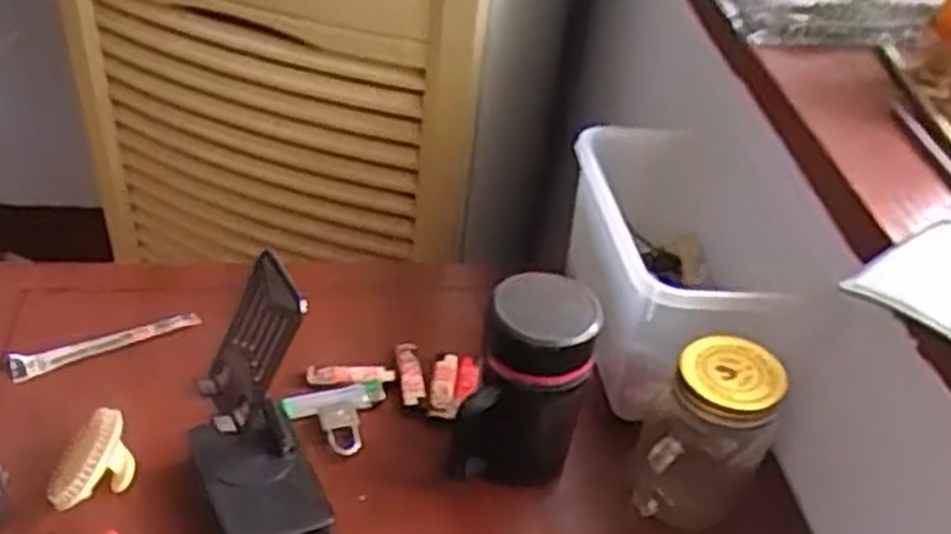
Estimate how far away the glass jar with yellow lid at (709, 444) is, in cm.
64.7
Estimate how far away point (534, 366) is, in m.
0.633
